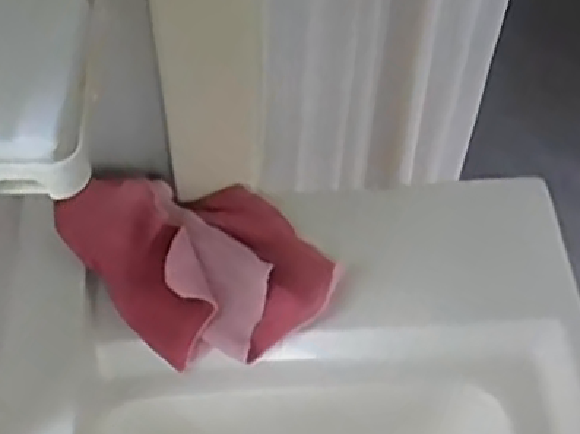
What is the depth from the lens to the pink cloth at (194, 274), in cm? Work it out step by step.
Edge pixels: (82, 262), (336, 264)
True size across the line of sight ≈ 17.1 cm
Size in the image = sqrt((336 - 82)^2 + (264 - 262)^2) = 254 px
Focal length ≈ 850 px
Distance from the camera = focal length * true size / size in the image = 850 * 17.1 / 254 = 57.2 cm
